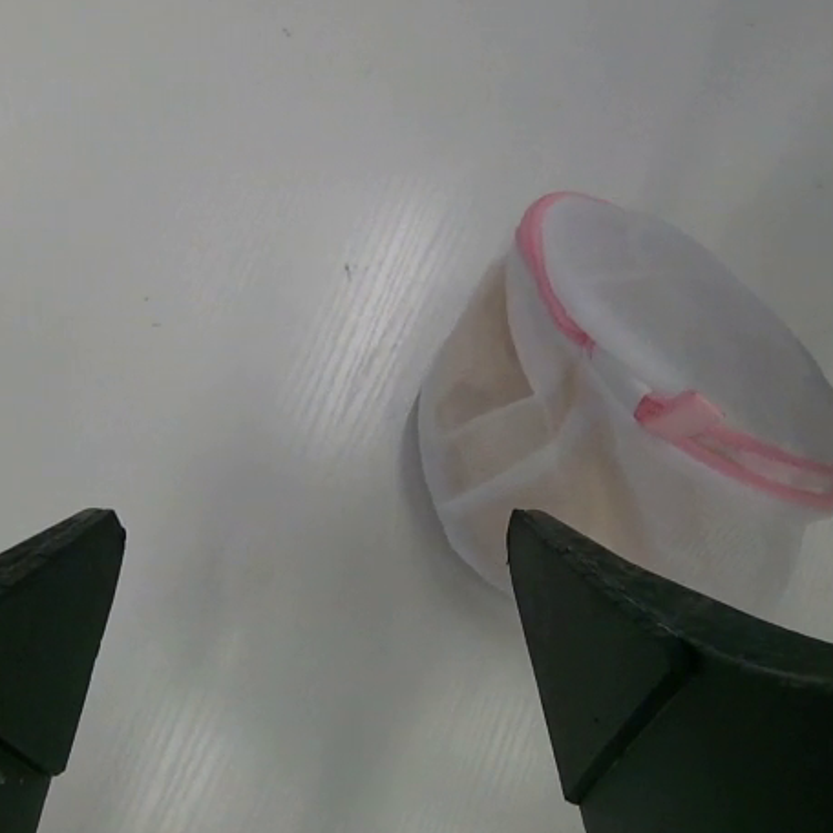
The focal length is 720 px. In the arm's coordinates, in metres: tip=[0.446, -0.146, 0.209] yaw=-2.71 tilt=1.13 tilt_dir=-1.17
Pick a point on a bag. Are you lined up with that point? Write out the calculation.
Bag: at (616, 391)
Spot straight below the gripper: (310, 574)
Gap right in the image ≈ 0.106 m
Gap up in the image ≈ 0.055 m
Image right, in the arm's axes = (cos(yaw), sin(yaw)) = (cos(-2.71), sin(-2.71)) = (-0.908, -0.418)
Image up, in the arm's axes = (-sin(yaw), cos(yaw)) = (0.418, -0.908)
Move = gap right × image right + gap up × image up = 0.106 × (-0.908, -0.418) + 0.055 × (0.418, -0.908) = (-0.073, -0.094) m
Target = tip + move = (0.446, -0.146) + (-0.073, -0.094) = (0.373, -0.240) m
Distance to move = √((-0.073)² + (-0.094)²) = 0.119 m
Lined up (within 0.02 m)? 0.119 ≥ 0.02, so no
